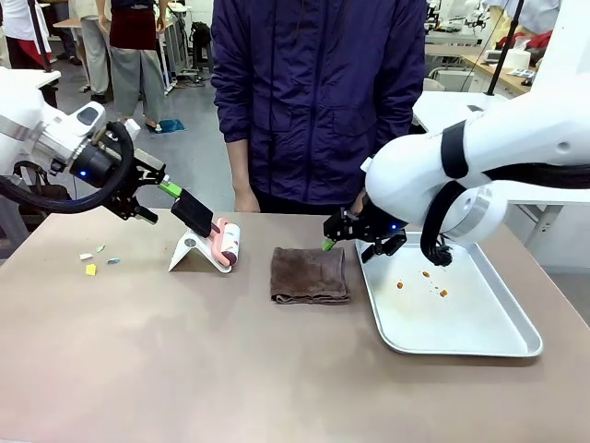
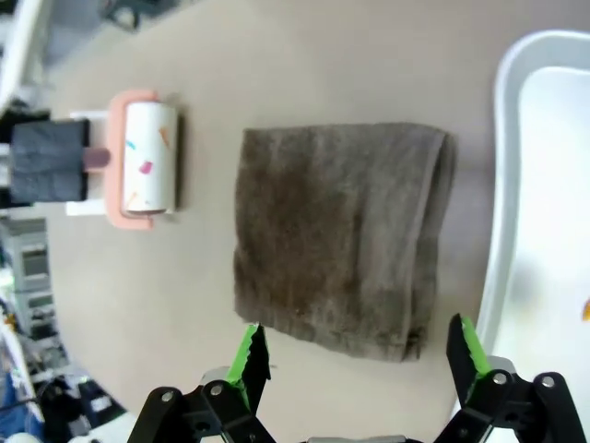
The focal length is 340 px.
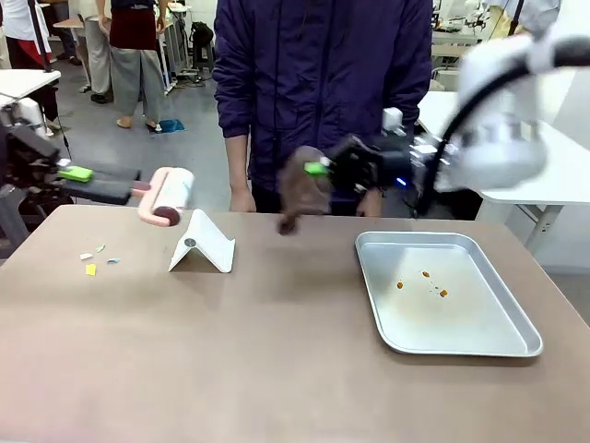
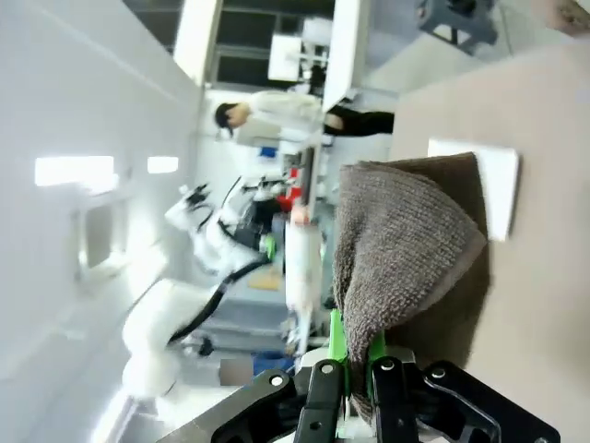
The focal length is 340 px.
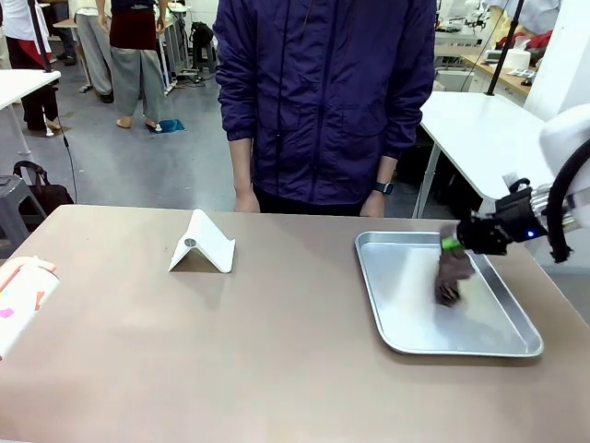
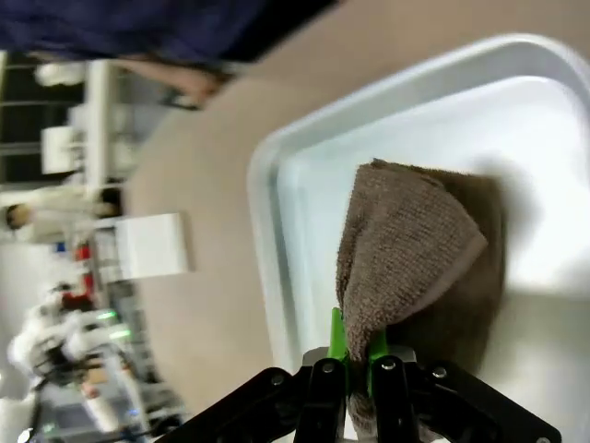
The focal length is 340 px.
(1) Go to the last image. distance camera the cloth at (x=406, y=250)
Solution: Estimated at 4.5 inches.
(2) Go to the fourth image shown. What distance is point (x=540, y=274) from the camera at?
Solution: It's about 11.1 inches away.
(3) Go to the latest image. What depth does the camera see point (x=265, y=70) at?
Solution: Around 13.4 inches.
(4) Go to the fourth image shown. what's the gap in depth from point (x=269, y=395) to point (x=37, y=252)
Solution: Depth difference is 64.3 inches.
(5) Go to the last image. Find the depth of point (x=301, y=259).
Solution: 12.7 inches or so.
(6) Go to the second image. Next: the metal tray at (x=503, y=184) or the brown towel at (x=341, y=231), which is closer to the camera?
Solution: The metal tray is in front.
